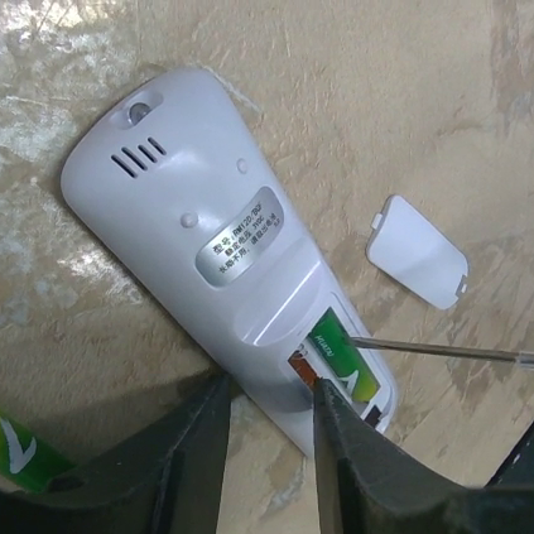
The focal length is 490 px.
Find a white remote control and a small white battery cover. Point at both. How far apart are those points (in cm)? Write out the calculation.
White remote control: pixel (201, 213), depth ≈ 10.9 cm
Small white battery cover: pixel (418, 249), depth ≈ 19.6 cm
Difference across the image ≈ 6.9 cm
Depth difference = 19.6 - 10.9 = 8.7 cm
Total distance = √(difference across the image² + depth difference²) = √(6.9² + 8.7²) = 11.1 cm
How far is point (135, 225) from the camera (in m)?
0.107
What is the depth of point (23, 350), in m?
0.111
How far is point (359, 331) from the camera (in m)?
0.162
